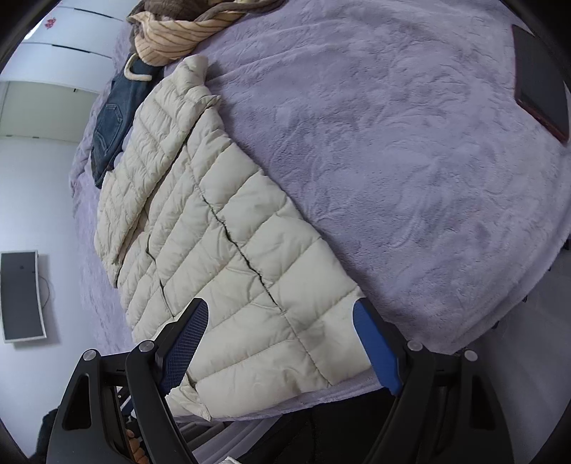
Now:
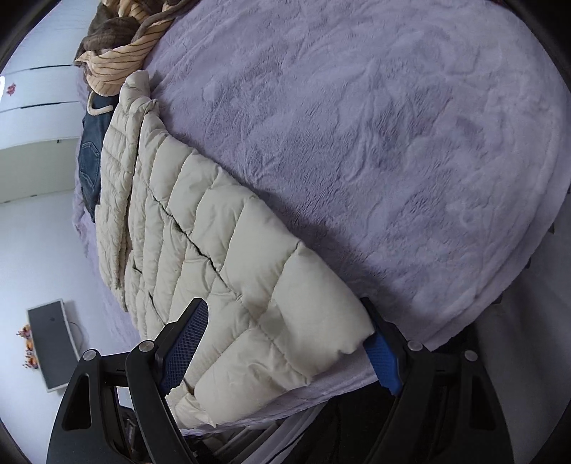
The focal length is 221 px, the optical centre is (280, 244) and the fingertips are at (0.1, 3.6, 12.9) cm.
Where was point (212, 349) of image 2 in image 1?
[242, 353]
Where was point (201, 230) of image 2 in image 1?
[260, 250]
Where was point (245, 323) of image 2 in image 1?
[285, 335]
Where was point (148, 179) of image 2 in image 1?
[199, 177]
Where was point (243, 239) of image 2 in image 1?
[306, 270]
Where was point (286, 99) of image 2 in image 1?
[359, 159]
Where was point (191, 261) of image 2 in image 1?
[235, 270]
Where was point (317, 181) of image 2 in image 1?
[370, 239]
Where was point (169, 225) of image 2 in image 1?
[217, 230]
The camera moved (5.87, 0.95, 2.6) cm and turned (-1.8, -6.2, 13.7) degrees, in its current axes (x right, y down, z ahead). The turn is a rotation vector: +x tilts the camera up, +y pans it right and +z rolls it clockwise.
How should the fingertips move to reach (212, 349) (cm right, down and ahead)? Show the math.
In image 1: (242, 353)
Lens distortion: too large to triangulate
Estimated depth ≈ 15.1 cm
Right of the camera ≈ -5.3 cm
Down from the camera ≈ 8.2 cm
From the fingertips = (right, down, depth) − fingertips = (-5.3, 8.2, 15.1) − (0.1, 3.6, 12.9) = (-5.4, 4.6, 2.2) cm
Between the fingers? no
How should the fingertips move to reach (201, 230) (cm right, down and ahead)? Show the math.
In image 1: (260, 250)
Lens distortion: small
Corrected for the turn = (260, 250) rotated by (1.8, 6.2, -13.7) degrees = (285, 245)
Disparity in x = 285 − 201 = 84 px
Pixels from centre = 285 − 280 = 5 px
Depth = (focal length × move right − pixels from centre × move ahead) / disparity = (221 × 5.87 − 5 × 2.6) / 84 = (1297.27 − 13) / 84 = 1284.27 / 84 = 15.3 cm
Right of the camera ≈ -5.8 cm
Down from the camera ≈ -1.0 cm
From the fingertips = (right, down, depth) − fingertips = (-5.8, -1.0, 15.3) − (0.1, 3.6, 12.9) = (-5.9, -4.6, 2.4) cm
Between the fingers? no
